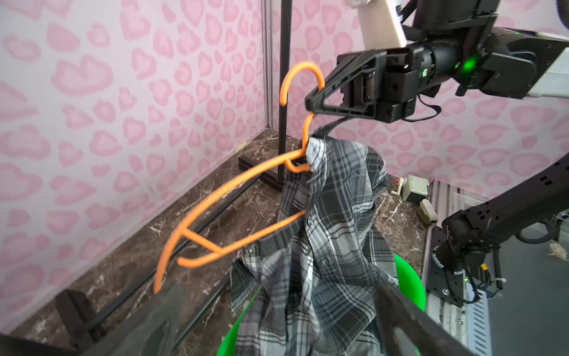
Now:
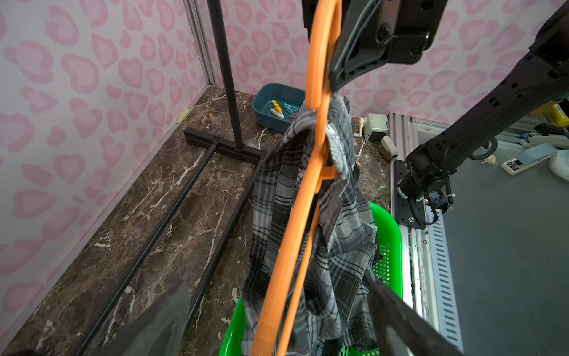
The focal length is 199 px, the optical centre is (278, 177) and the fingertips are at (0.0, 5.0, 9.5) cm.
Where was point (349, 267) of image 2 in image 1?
[359, 305]
